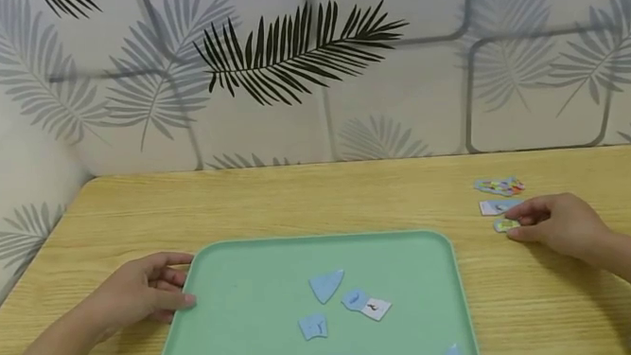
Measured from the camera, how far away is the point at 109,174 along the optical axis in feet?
2.553

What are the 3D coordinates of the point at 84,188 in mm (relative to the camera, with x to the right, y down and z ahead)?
(-353, 18, 768)

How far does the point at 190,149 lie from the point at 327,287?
0.331 metres

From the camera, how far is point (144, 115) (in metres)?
0.695

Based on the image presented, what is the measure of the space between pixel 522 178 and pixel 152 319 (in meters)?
0.495

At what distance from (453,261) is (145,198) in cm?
44.6

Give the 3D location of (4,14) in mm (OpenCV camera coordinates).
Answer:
(-373, -217, 596)

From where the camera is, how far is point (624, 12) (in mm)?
562

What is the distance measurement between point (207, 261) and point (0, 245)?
0.261 metres

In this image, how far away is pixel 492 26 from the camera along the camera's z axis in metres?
0.583

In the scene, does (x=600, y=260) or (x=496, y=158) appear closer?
(x=600, y=260)

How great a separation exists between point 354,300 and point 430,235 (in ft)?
0.424

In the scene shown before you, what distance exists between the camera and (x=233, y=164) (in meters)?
0.747

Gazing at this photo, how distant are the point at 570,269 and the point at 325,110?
1.230 feet

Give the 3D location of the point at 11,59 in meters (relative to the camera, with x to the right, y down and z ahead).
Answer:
(-0.378, -0.163, 0.620)

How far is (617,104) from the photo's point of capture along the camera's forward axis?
0.642m

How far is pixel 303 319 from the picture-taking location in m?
0.519

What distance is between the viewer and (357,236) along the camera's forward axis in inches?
23.50

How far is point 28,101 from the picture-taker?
2.148ft
